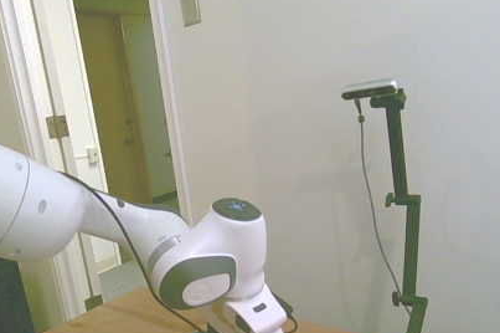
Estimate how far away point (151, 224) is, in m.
0.692
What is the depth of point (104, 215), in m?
0.650
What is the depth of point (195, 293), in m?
0.635
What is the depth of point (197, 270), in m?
0.622
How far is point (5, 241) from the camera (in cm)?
47.2
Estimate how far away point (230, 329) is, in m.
0.777
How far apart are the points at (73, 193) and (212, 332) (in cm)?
42.6
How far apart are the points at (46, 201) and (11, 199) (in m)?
0.033
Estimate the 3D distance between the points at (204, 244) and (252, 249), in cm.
7.0
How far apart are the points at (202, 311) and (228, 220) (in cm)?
25.3
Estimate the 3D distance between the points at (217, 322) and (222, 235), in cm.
21.9
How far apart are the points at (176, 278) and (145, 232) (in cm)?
10.1
